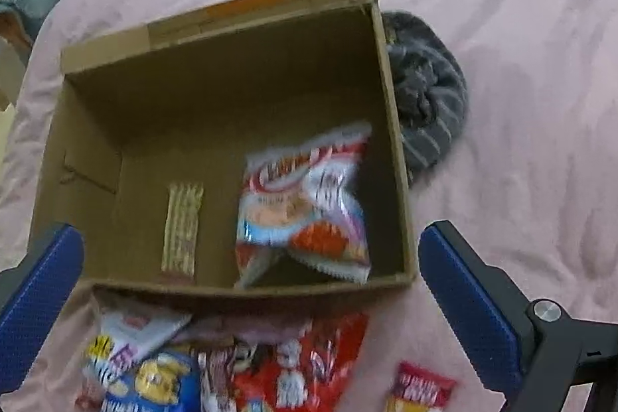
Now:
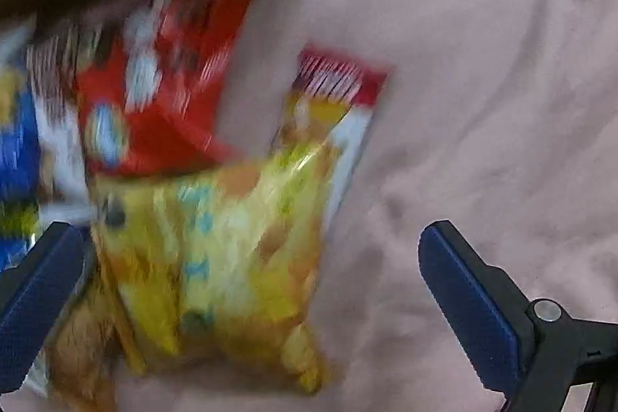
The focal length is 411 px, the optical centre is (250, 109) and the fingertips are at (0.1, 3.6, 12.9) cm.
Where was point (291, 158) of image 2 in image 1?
out of view
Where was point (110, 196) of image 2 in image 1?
out of view
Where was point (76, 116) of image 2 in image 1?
[235, 406]
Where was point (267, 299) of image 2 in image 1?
out of view
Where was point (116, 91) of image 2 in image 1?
[268, 392]
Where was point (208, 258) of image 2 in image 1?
out of view
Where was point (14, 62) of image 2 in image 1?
[172, 349]
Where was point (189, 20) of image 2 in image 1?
[322, 346]
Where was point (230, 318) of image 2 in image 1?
out of view
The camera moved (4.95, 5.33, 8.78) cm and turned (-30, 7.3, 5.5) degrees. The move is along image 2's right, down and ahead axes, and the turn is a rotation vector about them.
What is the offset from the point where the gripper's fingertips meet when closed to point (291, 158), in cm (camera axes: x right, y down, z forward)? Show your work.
Match in image 1: out of view, so can't triangulate
Depth by eye: about 14.4 cm
Right of the camera = (x - centre x) * depth / focal length = (291 - 250) * 14.4 / 411 = 1.4 cm
Down from the camera = (y - centre y) * depth / focal length = (158 - 109) * 14.4 / 411 = 1.7 cm
Offset = (right, down, depth) - fingertips = (1.4, 1.7, 14.4) - (0.1, 3.6, 12.9) = (1.3, -1.9, 1.5) cm
Is that point where the fingertips would close? no
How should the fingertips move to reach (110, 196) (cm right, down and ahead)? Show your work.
Match in image 1: out of view, so can't triangulate
Depth by eye: about 15.4 cm
Right of the camera: about -5.6 cm
Down from the camera: about 3.4 cm
Offset = (right, down, depth) - fingertips = (-5.6, 3.4, 15.4) - (0.1, 3.6, 12.9) = (-5.7, -0.2, 2.5) cm
Is that point where the fingertips would close? no
